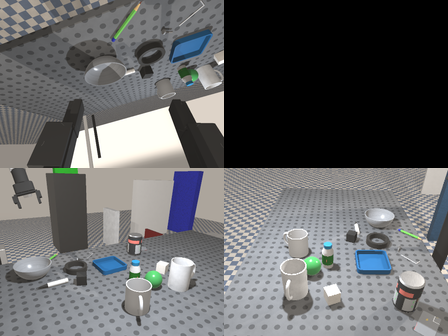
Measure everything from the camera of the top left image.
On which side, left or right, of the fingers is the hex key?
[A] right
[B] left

[A]

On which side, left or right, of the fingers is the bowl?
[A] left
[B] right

[A]

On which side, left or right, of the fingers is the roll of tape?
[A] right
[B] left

[A]

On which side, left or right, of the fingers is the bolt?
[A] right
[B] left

[A]

